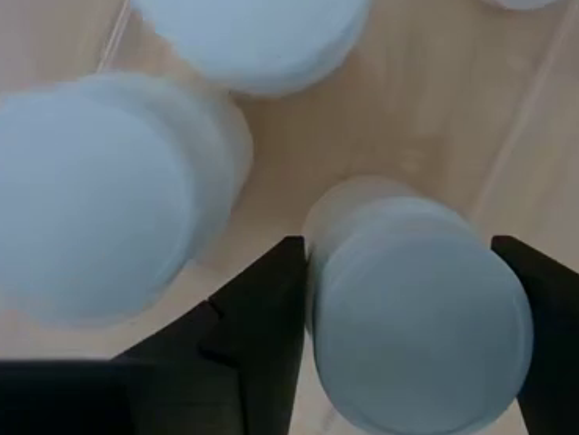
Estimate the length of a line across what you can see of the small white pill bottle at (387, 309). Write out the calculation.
Real span ≈ 3.5 cm
Edges: (308, 314), (527, 302)
Span in the image = √((527 − 308)² + (314 − 302)²) = 219 px
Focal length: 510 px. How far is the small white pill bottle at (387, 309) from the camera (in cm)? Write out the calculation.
Distance = focal length × real span ÷ span in the image = 510 × 3.5 ÷ 219 = 8.2 cm
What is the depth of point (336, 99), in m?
0.155
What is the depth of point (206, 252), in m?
0.157
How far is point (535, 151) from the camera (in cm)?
16.6
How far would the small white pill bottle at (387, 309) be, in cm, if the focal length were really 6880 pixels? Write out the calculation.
Distance = focal length × real span ÷ span in the image = 6880 × 3.5 ÷ 219 = 110.0 cm
